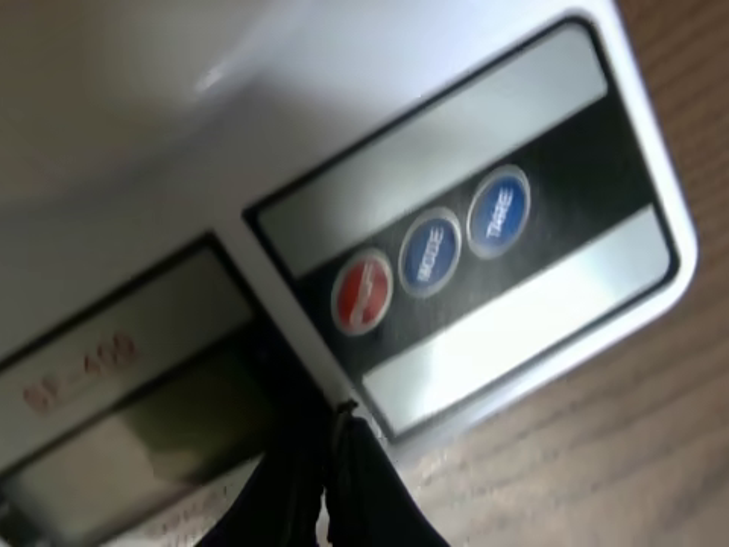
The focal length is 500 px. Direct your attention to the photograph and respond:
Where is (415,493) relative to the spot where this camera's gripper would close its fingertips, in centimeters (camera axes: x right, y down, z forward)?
(2.0, 1.9, 2.4)

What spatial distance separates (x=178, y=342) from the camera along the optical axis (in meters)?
0.086

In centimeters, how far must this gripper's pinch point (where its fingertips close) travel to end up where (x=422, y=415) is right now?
2.1

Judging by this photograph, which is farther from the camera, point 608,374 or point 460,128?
point 608,374

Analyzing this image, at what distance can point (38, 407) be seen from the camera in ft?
0.277

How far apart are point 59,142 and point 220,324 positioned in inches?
1.52

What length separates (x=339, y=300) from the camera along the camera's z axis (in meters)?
0.090

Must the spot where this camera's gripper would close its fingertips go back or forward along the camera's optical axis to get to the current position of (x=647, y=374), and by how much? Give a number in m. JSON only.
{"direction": "forward", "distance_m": 0.027}

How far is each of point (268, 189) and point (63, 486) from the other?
6.9 centimetres

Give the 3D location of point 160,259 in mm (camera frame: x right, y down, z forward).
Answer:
(-35, -2, 82)

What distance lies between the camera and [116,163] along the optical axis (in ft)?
0.232

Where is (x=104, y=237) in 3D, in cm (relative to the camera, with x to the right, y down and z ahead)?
(-4.4, -0.6, 8.0)

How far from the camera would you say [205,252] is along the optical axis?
8.3cm

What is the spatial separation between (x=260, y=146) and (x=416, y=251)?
0.108ft

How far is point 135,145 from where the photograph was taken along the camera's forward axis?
70mm

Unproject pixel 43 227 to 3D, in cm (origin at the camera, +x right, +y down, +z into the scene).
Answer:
(-5.3, -0.8, 7.8)

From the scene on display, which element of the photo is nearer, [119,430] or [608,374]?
[119,430]

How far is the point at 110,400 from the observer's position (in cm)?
8.7

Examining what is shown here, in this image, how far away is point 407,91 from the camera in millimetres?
83

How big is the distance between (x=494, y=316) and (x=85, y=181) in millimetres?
75

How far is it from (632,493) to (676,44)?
0.343 feet

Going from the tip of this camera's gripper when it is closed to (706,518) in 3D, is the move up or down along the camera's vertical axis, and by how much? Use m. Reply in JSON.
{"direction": "down", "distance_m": 0.028}

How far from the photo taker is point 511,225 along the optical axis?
0.302 feet

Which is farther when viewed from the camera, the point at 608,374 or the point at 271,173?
the point at 608,374

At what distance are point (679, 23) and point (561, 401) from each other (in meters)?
0.087
